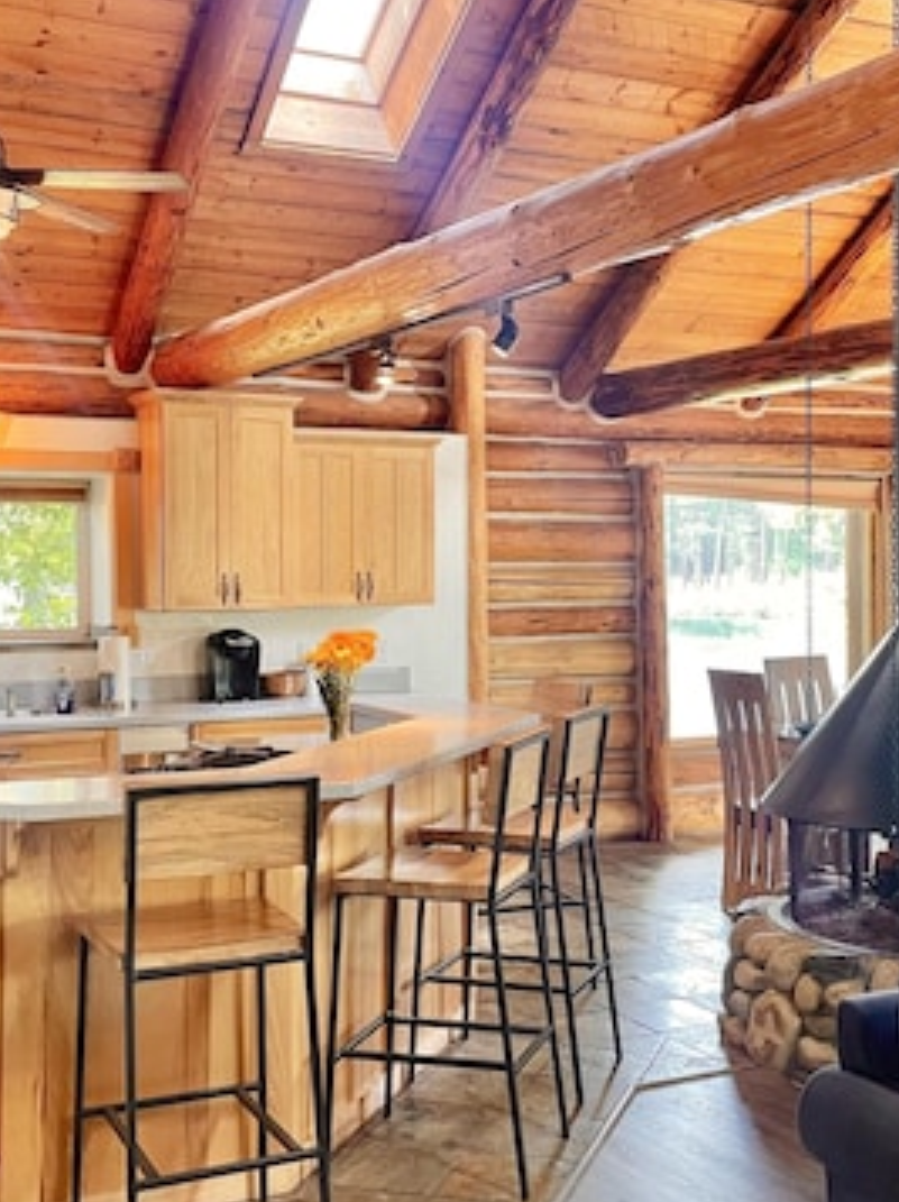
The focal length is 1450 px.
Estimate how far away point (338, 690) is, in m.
5.070
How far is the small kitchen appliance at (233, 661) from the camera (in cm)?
719.9
